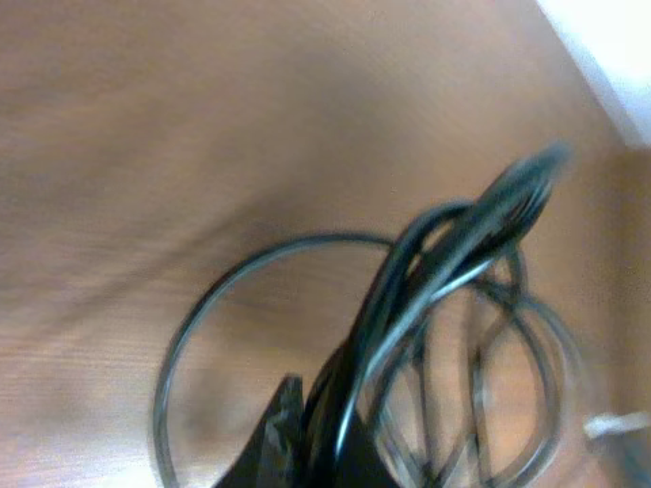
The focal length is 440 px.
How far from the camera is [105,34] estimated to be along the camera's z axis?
170mm

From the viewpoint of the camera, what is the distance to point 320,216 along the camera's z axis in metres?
0.25

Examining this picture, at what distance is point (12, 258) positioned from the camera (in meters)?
0.15

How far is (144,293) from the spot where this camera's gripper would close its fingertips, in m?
0.11

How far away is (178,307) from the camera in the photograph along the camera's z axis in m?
0.19

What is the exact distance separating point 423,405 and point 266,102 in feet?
0.76

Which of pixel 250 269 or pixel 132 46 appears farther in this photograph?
pixel 250 269

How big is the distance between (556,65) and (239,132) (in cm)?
42.4

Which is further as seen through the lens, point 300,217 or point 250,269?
point 300,217

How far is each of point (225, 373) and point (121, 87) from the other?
0.13 m

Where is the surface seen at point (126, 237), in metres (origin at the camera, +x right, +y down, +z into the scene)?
(-0.080, -0.002, 0.176)

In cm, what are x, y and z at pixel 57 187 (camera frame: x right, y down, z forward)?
(-9.8, -2.1, 15.9)

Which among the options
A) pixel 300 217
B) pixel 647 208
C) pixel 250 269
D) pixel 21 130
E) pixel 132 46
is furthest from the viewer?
pixel 647 208

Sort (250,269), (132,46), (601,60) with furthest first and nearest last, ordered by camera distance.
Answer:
(601,60)
(250,269)
(132,46)

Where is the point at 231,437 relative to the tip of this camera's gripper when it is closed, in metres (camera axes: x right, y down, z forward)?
(-0.043, 0.058, 0.114)

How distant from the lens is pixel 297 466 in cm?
6.0

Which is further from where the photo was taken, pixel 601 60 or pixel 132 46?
pixel 601 60

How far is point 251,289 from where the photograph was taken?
21.6 cm

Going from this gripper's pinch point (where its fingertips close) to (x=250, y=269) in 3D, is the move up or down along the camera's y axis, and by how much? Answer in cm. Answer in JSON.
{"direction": "up", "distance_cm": 2.2}

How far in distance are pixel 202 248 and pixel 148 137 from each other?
0.05 m

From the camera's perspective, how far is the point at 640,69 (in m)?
0.64

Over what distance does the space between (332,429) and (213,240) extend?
14.6cm

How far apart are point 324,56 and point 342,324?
15.4cm

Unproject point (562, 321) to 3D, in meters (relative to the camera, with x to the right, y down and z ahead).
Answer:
(0.267, 0.088, 0.496)

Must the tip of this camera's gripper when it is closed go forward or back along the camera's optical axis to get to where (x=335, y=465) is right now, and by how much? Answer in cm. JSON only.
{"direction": "back", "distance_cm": 3.5}

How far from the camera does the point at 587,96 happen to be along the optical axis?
1.807 ft

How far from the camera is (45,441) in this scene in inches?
6.17
